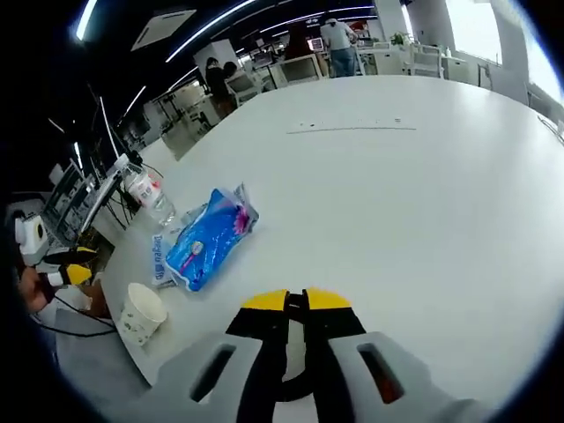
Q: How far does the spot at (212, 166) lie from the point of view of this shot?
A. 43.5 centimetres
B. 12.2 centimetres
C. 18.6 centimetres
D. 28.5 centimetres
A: A
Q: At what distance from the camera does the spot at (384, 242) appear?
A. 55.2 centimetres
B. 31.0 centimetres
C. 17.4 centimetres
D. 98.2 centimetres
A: C
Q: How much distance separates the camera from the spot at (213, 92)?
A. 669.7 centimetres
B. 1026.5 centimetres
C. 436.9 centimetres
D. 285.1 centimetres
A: D
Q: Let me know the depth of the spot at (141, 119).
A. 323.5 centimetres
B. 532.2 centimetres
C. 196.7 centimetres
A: A
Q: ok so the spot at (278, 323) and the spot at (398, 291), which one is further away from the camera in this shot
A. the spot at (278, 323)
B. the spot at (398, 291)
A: B
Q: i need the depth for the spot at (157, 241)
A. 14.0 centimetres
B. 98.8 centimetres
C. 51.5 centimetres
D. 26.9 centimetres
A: D
